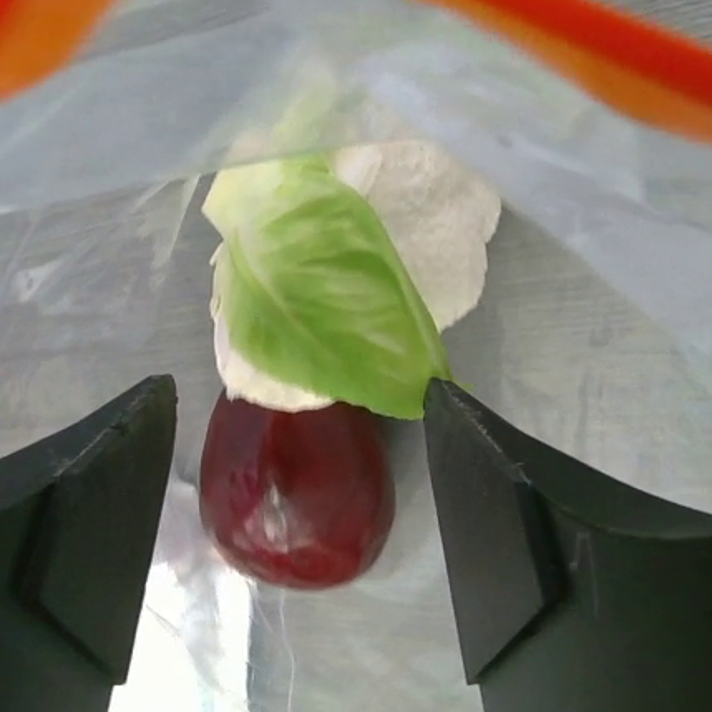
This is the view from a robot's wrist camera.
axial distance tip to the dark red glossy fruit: 0.8 inches
